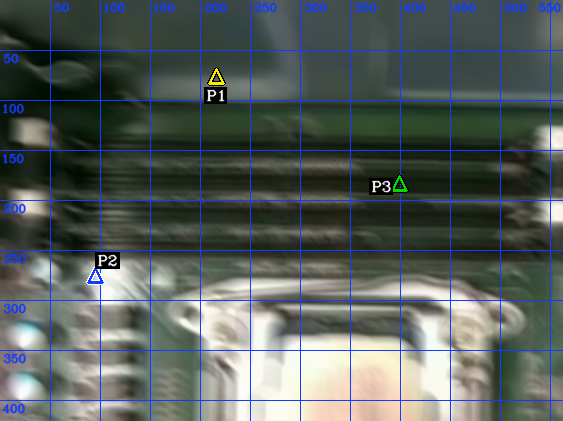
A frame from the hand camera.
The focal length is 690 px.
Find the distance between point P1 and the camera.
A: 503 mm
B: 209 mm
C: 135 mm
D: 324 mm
B
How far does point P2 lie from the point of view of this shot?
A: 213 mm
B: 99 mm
A
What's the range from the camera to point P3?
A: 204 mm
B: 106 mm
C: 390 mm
A
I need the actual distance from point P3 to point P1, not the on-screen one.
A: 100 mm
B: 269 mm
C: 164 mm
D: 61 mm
D
